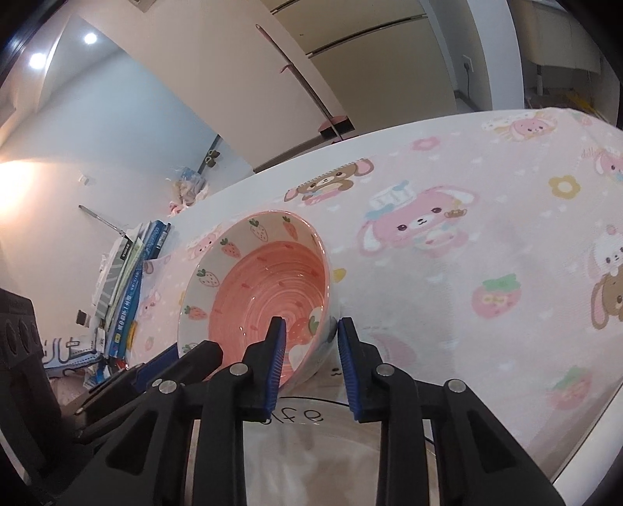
What distance is pixel <348, 67> from the camera at? A rough figure will do.
Answer:
Roughly 0.68 m.
I want to know how far pixel <193, 154> is from pixel <356, 408>. A rough figure will do.
Answer:
Estimated: 3.29 m.
How far from pixel <220, 338> is pixel <173, 391>? A rough figure will do.
Answer:
My estimate is 0.10 m.
